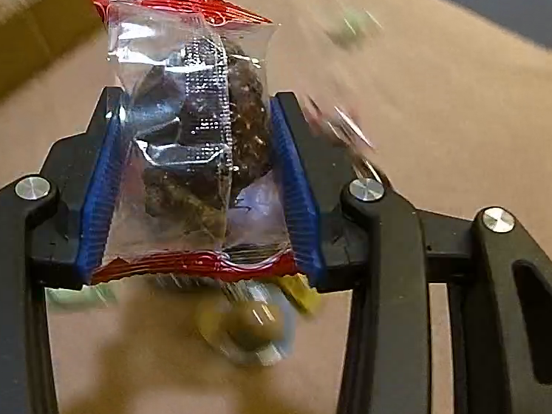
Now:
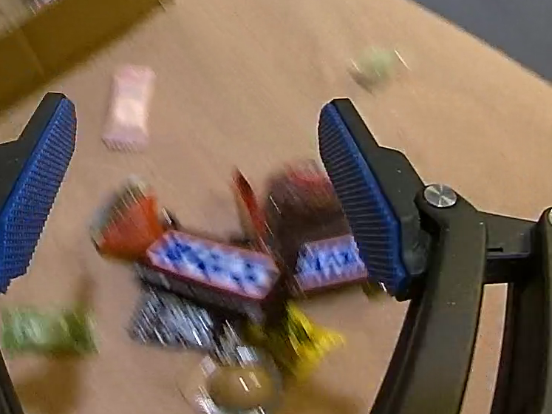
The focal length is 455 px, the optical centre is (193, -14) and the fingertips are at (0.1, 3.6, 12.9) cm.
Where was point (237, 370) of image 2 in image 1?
[250, 305]
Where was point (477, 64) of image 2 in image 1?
[449, 22]
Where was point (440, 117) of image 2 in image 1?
[414, 66]
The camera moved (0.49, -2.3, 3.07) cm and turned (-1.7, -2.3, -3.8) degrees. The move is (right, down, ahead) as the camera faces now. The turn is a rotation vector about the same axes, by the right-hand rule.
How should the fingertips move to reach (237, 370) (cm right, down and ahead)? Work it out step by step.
Same point in image 1: (250, 305)
Lens distortion: too large to triangulate
Estimated depth ≈ 14.8 cm
Right of the camera ≈ 2.0 cm
Down from the camera ≈ 17.2 cm
Offset = (right, down, depth) − fingertips = (2.0, 17.2, 14.8) − (0.1, 3.6, 12.9) = (1.9, 13.6, 1.9) cm
Would the fingertips close on that exact spot? no
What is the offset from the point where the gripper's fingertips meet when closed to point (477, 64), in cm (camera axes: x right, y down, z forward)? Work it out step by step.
Same point in image 1: (449, 22)
Lens distortion: too large to triangulate
Estimated depth ≈ 25.0 cm
Right of the camera ≈ 18.4 cm
Down from the camera ≈ 5.1 cm
Offset = (right, down, depth) − fingertips = (18.4, 5.1, 25.0) − (0.1, 3.6, 12.9) = (18.3, 1.5, 12.1) cm
Would the fingertips close on that exact spot? no
